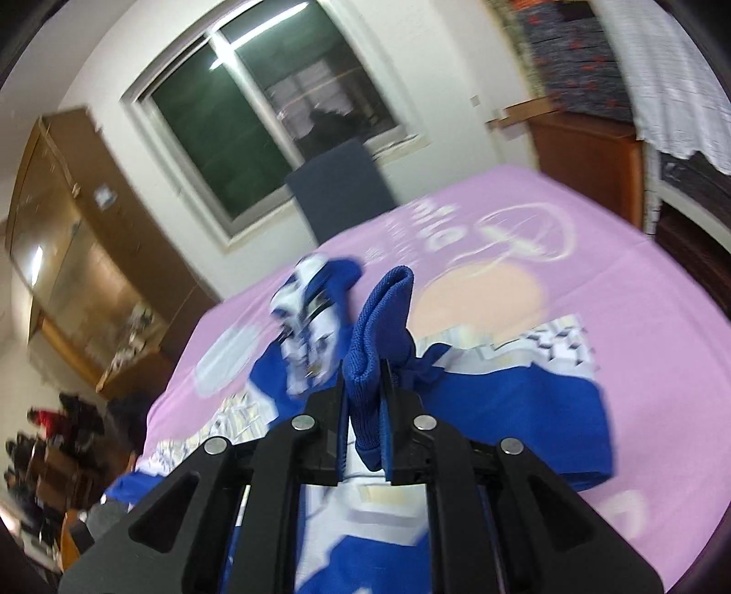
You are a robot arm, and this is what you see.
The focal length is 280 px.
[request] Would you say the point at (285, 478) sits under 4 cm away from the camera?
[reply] no
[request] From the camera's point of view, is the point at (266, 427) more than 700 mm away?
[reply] no
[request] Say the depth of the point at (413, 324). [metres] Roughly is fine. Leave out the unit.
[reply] 0.31
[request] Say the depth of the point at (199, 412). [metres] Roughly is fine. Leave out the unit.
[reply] 0.38
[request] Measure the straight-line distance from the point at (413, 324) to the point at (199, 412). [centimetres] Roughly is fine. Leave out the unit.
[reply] 37
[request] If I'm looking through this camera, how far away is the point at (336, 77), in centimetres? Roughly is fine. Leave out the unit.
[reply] 97
